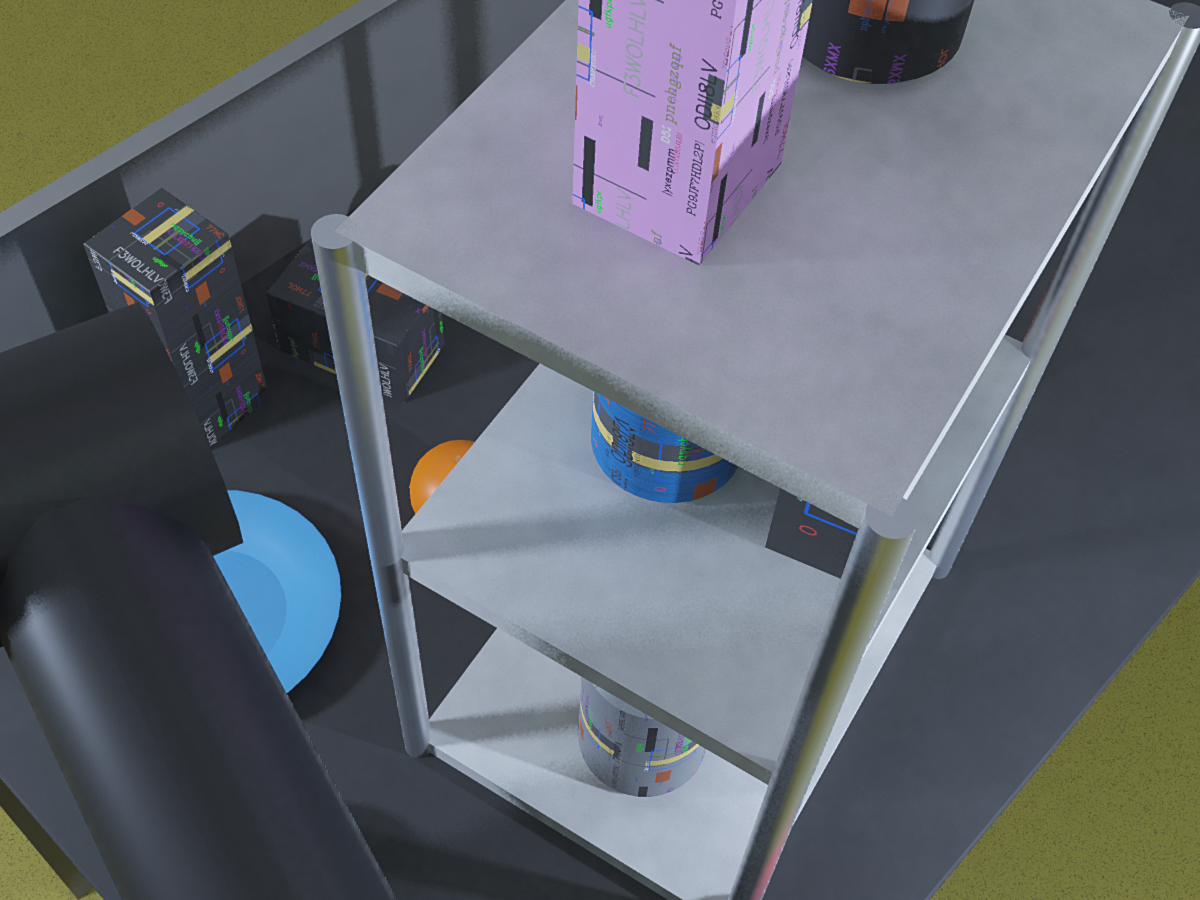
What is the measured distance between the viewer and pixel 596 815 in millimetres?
982

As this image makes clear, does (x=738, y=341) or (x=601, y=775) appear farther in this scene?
(x=601, y=775)

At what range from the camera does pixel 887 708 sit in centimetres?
105.3

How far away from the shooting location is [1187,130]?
4.627ft

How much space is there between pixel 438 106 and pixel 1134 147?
2.365 ft

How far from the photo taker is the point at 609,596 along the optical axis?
78.9 centimetres

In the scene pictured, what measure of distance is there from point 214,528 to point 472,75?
85.6 centimetres

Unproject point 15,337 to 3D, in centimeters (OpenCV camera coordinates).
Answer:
(-44.0, -8.5, 109.4)

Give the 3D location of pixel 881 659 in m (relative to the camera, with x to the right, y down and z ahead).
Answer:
(0.204, 0.152, 1.056)

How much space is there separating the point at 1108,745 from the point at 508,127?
1.530 metres

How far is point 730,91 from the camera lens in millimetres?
518

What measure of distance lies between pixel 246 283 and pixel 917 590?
2.036 feet

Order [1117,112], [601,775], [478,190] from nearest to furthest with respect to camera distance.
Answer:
[478,190]
[1117,112]
[601,775]

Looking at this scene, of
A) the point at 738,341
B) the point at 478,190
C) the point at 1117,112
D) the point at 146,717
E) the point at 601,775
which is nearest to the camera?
the point at 146,717

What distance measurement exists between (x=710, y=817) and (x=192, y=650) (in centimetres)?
55.7

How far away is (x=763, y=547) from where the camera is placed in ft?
2.657

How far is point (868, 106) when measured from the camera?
64.5 cm

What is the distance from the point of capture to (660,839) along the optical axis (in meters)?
0.974

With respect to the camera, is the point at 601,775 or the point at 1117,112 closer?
the point at 1117,112

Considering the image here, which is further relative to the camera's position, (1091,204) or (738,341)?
(1091,204)

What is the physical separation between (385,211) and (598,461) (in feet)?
0.876

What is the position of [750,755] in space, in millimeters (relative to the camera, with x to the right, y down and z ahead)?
(77, 155, 740)

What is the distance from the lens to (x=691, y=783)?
3.271 ft
